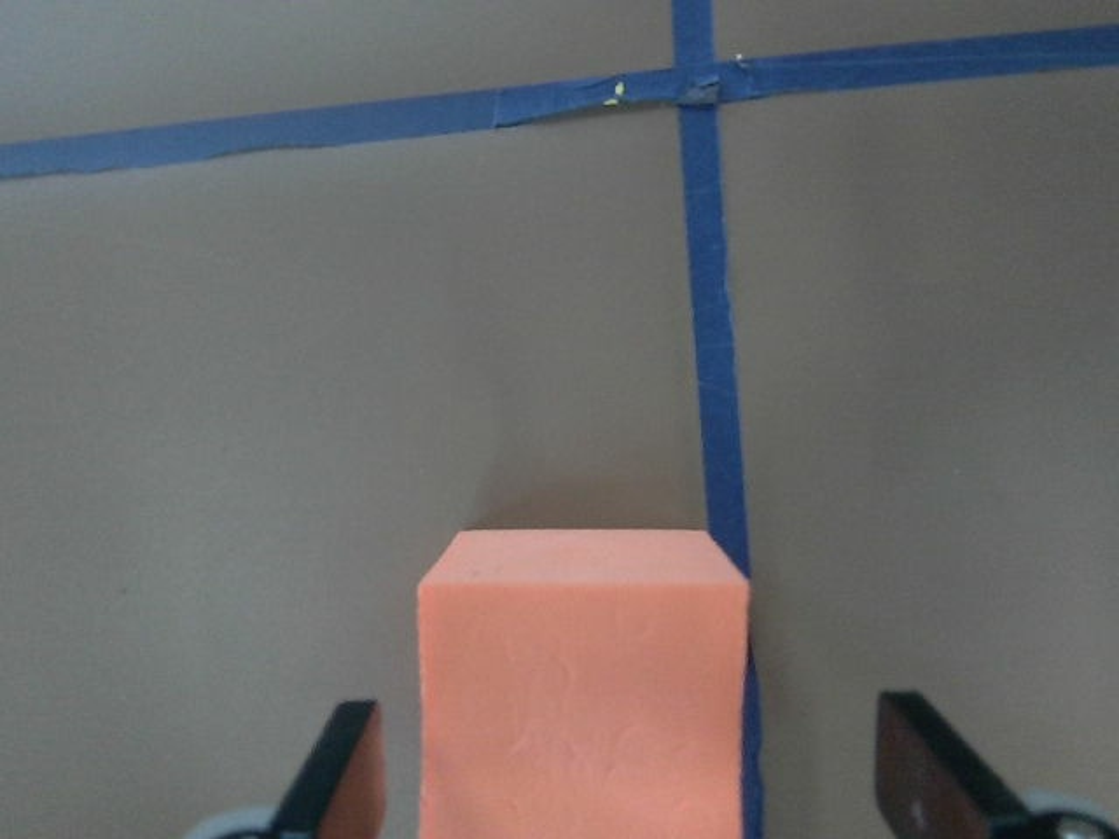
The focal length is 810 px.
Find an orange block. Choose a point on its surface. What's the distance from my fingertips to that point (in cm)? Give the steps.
Where the fingertips would meet: pixel (623, 714), depth: about 16.0 cm
Orange block: pixel (584, 651), depth: about 14.7 cm
Ahead = object depth - fingertip depth = 14.7 - 16.0 = -1.3 cm
Right of the fingertips: about -0.8 cm
Down from the fingertips: about -1.6 cm
Total distance = sqrt(ahead^2 + right^2 + down^2) = sqrt((-1.3)^2 + (-0.8)^2 + (-1.6)^2) = 2.2 cm
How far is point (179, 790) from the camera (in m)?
0.213
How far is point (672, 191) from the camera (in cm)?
20.1
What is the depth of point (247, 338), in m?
0.206
